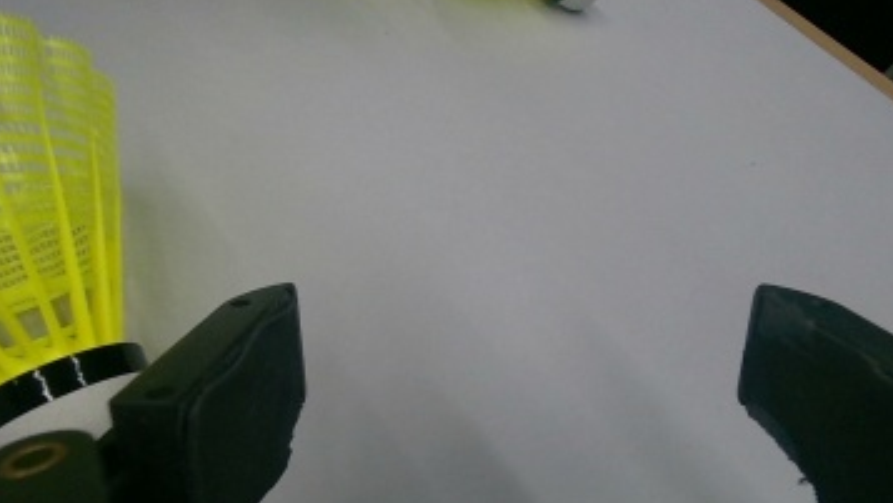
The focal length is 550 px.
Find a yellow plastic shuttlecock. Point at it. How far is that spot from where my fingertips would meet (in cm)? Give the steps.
Where the fingertips would meet: at (517, 306), depth ≈ 11.2 cm
Yellow plastic shuttlecock: at (36, 346), depth ≈ 9.2 cm
Ahead = object depth − fingertip depth = 9.2 − 11.2 = -2.0 cm
Right of the fingertips ≈ -8.4 cm
Down from the fingertips ≈ 0.6 cm
Distance = √(ahead² + right² + down²) = √((-2.0)² + (-8.4)² + 0.6²) = 8.7 cm
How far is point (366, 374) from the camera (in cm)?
13.4
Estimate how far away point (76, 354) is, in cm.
9.2
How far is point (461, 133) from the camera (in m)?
0.20
